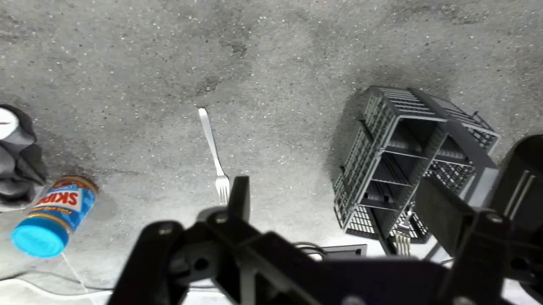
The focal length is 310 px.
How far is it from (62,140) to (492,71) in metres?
0.700

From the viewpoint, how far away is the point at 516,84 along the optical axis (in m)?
0.496

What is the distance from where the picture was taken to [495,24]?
1.456ft

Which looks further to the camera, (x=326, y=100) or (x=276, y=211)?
(x=276, y=211)

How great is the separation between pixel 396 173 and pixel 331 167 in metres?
0.117

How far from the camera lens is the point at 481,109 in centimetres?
51.7

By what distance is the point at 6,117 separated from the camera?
475 mm

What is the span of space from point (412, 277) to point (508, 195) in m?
0.650

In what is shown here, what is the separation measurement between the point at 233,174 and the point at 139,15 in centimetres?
29.4

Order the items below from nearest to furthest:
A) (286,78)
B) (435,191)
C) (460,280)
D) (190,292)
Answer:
(460,280) < (435,191) < (286,78) < (190,292)

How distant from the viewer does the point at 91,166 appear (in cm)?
54.8

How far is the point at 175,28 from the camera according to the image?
1.414 ft

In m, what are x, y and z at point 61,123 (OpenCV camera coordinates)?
(-0.342, -0.048, 0.502)

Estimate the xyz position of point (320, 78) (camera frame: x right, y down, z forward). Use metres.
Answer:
(0.071, -0.115, 0.479)

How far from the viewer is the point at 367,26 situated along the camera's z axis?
1.443ft

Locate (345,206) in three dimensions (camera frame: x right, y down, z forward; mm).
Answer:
(116, 87, 506)

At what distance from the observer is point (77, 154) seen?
1.752 feet

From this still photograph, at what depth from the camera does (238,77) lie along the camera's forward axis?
1.551 ft

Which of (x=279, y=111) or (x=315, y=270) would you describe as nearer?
(x=315, y=270)

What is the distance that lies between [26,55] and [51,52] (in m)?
0.037

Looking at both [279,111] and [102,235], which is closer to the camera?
[279,111]

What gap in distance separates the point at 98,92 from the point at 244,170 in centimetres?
26.6

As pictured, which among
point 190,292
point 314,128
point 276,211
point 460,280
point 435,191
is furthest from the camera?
point 190,292
